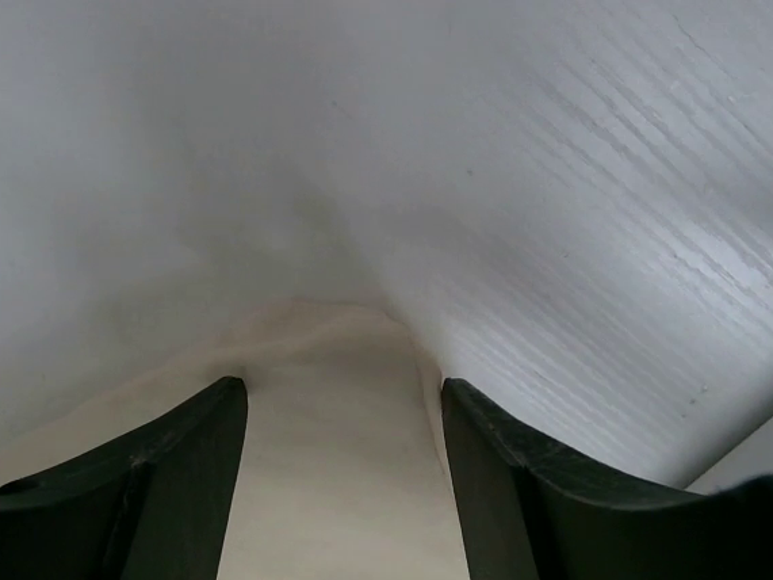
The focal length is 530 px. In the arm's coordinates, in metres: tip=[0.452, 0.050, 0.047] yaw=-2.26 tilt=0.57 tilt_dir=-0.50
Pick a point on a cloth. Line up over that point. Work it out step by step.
Cloth: pixel (345, 549)
Where the gripper would land: (352, 359)
Offset right in the picture ≈ -0.004 m
Offset up in the picture ≈ -0.076 m
Picture right, in the arm's axes = (cos(yaw), sin(yaw)) = (cos(-2.26), sin(-2.26)) = (-0.636, -0.772)
Picture up, in the arm's axes = (-sin(yaw), cos(yaw)) = (0.772, -0.636)
Move = offset right × picture right + offset up × picture up = -0.004 × (-0.636, -0.772) + (-0.076) × (0.772, -0.636) = (-0.056, 0.051) m
New position = tip + move = (0.452, 0.050) + (-0.056, 0.051) = (0.396, 0.101) m
Length of the move = √((-0.056)² + 0.051²) = 0.076 m
Already lined up (within 0.02 m)? 0.076 ≥ 0.02, so no
